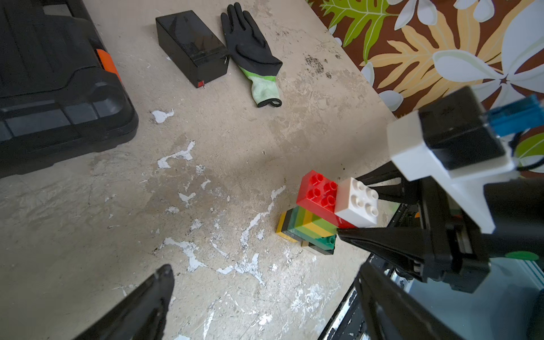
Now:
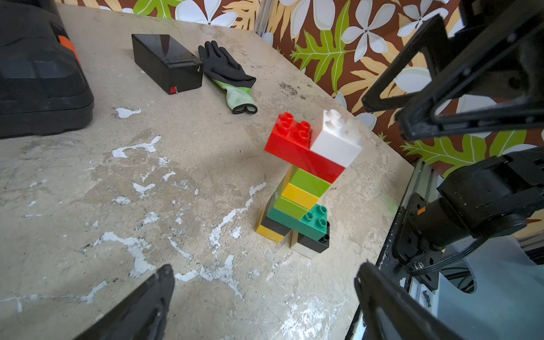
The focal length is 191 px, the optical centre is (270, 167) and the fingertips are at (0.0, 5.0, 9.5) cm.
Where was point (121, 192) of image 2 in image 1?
[171, 202]
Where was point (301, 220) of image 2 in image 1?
[314, 239]
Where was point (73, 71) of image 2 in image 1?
[123, 103]
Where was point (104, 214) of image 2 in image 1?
[162, 222]
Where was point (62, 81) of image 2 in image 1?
[116, 115]
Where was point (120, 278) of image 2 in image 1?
[181, 273]
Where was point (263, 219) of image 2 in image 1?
[282, 227]
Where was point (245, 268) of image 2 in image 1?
[266, 263]
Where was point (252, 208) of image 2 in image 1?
[273, 212]
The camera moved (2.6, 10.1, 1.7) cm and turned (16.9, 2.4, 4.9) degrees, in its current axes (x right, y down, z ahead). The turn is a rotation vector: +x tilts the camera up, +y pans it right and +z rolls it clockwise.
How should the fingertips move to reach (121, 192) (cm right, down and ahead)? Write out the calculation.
In image 1: (171, 202)
Lens distortion: small
Corrected for the turn = (171, 202) rotated by (-16.9, -2.4, -4.9) degrees = (155, 278)
Disparity in y = 278 - 192 = 86 px
Pixels from centre = 278 - 167 = 111 px
Depth = (focal length × move down - pixels from centre × move ahead) / disparity = (191 × 10.1 - 111 × 1.7) / 86 = (1929.1 - 188.7) / 86 = 1740.4 / 86 = 20.2 cm
Right of the camera = (x - centre x) × depth / focal length = (121 - 270) × 20.2 / 191 = -15.8 cm
Down from the camera = (y - centre y) × depth / focal length = (192 - 167) × 20.2 / 191 = 2.6 cm
From the fingertips = (right, down, depth) - fingertips = (-15.8, 2.6, 20.2) - (0.0, 5.0, 9.5) = (-15.8, -2.4, 10.7) cm
Between the fingers? no
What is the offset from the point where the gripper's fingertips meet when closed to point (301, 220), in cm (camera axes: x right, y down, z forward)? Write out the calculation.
In image 1: (314, 239)
Lens distortion: small
Corrected for the turn = (314, 239) rotated by (-16.9, -2.4, -4.9) degrees = (322, 308)
Disparity in y = 308 - 220 = 88 px
Pixels from centre = 308 - 167 = 141 px
Depth = (focal length × move down - pixels from centre × move ahead) / disparity = (191 × 10.1 - 141 × 1.7) / 88 = (1929.1 - 239.7) / 88 = 1689.4 / 88 = 19.2 cm
Right of the camera ≈ 3.2 cm
Down from the camera ≈ 5.0 cm
From the fingertips = (right, down, depth) - fingertips = (3.2, 5.0, 19.2) - (0.0, 5.0, 9.5) = (3.2, 0.0, 9.7) cm
Between the fingers? no
